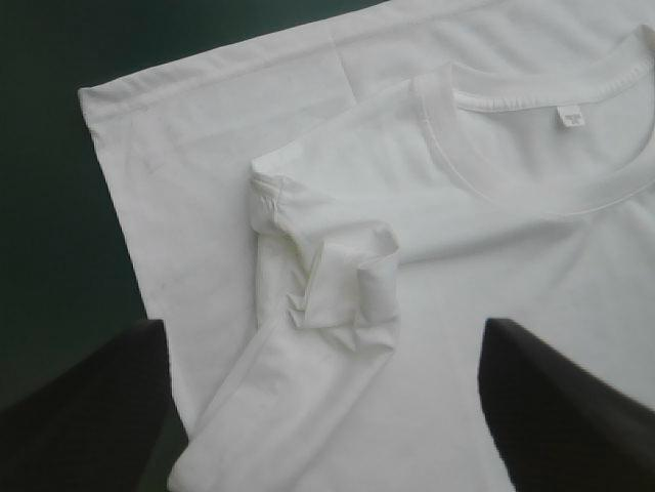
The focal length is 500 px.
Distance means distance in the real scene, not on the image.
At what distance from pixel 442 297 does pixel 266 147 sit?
0.149 m

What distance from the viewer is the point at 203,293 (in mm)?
314

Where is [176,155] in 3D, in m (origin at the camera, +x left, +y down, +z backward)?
(0.095, -0.042, -0.329)

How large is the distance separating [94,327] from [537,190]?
0.959 feet

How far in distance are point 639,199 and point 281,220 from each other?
0.766ft

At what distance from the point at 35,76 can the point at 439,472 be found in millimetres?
355

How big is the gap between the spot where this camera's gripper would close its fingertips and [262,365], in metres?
0.201

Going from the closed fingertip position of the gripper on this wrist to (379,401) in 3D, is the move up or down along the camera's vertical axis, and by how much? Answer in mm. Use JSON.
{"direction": "down", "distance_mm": 78}

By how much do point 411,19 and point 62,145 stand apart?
24.6 cm

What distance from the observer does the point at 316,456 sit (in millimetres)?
301

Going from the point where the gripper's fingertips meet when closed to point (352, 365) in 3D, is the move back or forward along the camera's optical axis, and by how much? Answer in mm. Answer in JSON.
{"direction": "forward", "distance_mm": 190}

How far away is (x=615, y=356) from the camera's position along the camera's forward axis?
0.318 meters

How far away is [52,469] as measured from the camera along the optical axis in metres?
0.072

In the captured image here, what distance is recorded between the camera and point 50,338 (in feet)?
1.006

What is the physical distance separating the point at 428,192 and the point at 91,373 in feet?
0.880

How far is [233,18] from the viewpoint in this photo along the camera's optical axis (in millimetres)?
346

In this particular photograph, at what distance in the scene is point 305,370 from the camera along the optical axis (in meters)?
0.309

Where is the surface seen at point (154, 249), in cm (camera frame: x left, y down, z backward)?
(10.5, 1.8, -31.6)

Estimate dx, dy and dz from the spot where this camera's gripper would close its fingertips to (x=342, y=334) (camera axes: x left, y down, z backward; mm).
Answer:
(-10, 39, -193)

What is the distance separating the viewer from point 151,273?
314 millimetres

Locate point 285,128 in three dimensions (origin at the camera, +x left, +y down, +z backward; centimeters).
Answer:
(2.5, -6.1, -33.5)

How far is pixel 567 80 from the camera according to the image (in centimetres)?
34.8
